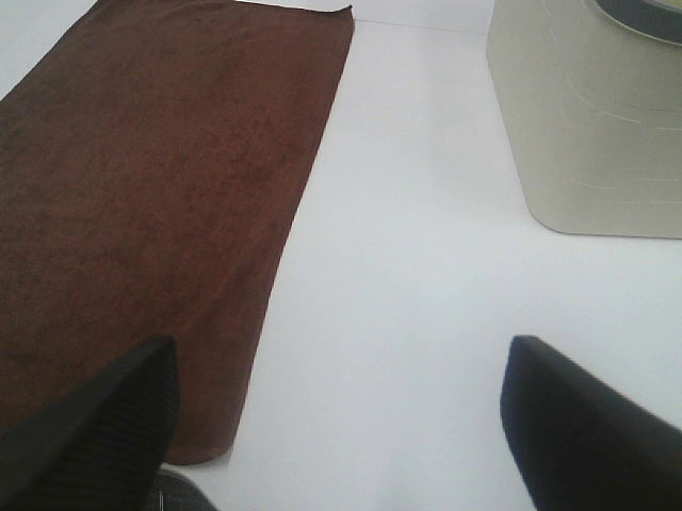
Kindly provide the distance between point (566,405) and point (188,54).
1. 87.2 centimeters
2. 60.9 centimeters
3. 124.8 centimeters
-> 2
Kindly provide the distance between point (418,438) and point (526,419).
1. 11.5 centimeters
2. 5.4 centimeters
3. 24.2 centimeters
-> 3
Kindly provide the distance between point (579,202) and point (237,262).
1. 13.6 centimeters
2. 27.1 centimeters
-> 2
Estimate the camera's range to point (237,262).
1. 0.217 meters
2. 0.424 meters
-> 2
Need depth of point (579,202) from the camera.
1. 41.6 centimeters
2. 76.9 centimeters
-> 1
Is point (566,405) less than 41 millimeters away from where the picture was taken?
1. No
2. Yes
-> 1
